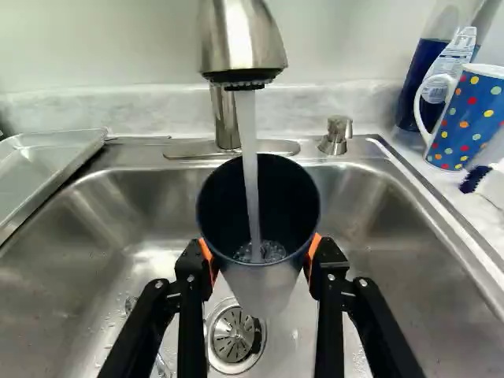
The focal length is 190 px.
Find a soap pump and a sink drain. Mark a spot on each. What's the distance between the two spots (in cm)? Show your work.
Soap pump: at (338, 134), depth ≈ 31.6 cm
Sink drain: at (234, 335), depth ≈ 32.3 cm
Difference across the image ≈ 39.0 cm
Depth difference = 32.3 − 31.6 = 0.7 cm
Straight-line distance = √(difference across the image² + depth difference²) = √(39.0² + 0.7²) = 39.0 cm
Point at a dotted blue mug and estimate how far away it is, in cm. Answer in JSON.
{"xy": [470, 118], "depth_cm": 23.6}
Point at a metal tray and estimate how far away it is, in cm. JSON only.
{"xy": [47, 165], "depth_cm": 30.6}
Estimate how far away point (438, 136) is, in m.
0.276
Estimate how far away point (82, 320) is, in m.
0.295
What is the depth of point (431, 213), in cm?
23.1
